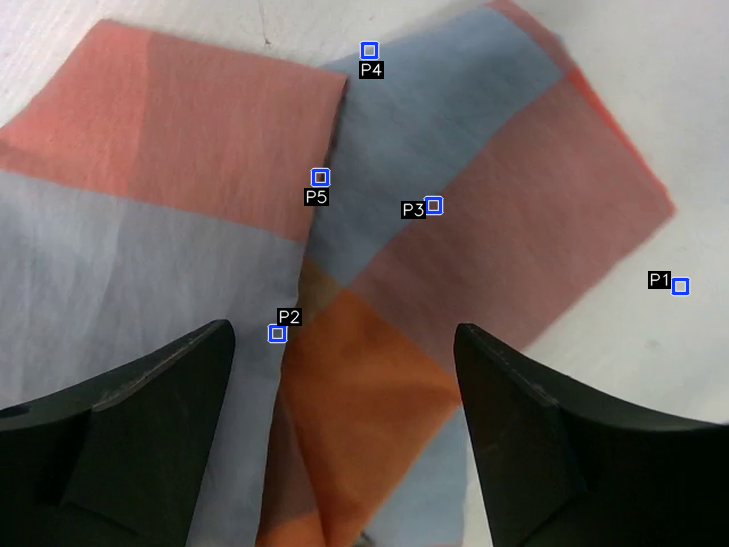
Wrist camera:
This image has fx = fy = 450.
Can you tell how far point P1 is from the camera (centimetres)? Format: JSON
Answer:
{"estimate_cm": 18.0}
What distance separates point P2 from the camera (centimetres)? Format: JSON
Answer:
{"estimate_cm": 15.4}
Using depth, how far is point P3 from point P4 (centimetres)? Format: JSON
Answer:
{"estimate_cm": 5.8}
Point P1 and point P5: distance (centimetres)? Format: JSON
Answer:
{"estimate_cm": 15.2}
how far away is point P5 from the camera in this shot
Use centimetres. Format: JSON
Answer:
{"estimate_cm": 15.4}
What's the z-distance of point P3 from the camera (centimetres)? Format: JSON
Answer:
{"estimate_cm": 16.6}
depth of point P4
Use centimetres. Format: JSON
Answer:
{"estimate_cm": 14.9}
